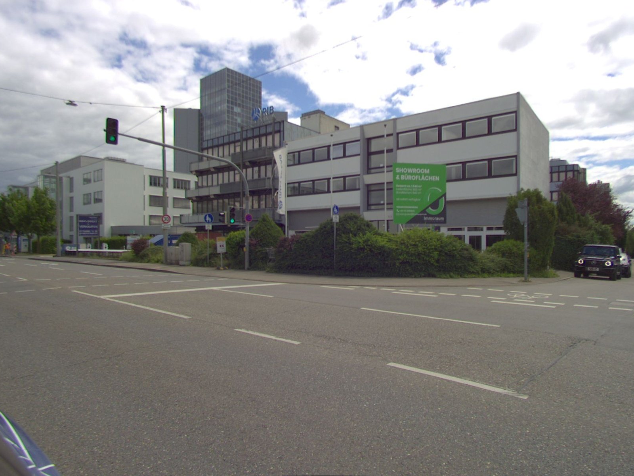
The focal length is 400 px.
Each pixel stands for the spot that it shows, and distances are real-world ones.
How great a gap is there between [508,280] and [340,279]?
25.5ft

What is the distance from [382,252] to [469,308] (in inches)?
289

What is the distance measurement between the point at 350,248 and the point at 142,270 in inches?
556

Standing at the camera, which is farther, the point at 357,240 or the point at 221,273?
the point at 221,273

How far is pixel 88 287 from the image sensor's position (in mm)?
14480

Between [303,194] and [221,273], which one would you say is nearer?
[221,273]

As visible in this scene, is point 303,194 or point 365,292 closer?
point 365,292

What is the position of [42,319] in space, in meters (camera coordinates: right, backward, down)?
(-5.53, -8.13, 1.60)

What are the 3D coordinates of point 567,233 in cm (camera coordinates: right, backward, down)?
(1851, -2870, -29)

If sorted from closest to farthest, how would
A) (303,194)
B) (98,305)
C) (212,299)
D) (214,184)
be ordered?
1. (98,305)
2. (212,299)
3. (303,194)
4. (214,184)

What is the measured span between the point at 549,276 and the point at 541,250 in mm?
1436

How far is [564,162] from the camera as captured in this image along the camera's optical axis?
251 ft

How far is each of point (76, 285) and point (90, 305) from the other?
5994 millimetres

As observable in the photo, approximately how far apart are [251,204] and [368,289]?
39146mm

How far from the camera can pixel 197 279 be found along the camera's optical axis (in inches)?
760

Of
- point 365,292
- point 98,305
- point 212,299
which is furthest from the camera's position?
point 365,292

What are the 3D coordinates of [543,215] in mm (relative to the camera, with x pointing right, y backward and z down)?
(12022, -20703, -1139)

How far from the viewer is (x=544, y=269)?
21625 mm

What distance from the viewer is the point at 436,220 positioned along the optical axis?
20468 millimetres

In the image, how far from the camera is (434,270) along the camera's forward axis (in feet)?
55.3

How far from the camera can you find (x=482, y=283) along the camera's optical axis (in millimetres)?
16077

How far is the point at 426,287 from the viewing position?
14296mm

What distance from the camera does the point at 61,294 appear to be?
39.5ft
